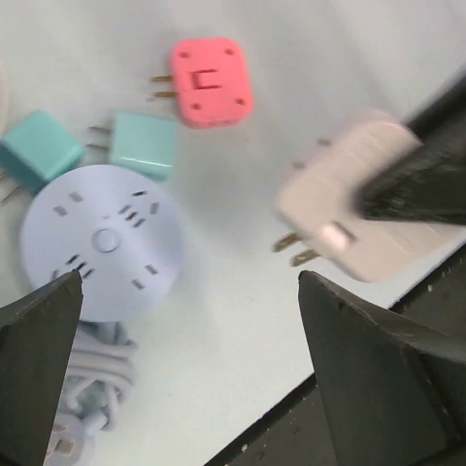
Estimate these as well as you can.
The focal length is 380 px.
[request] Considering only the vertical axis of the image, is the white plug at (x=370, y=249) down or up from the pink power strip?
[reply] down
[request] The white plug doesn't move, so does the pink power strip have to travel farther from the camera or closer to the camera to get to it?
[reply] closer
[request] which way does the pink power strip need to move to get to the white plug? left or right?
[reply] right
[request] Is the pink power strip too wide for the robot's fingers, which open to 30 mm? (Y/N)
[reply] Y
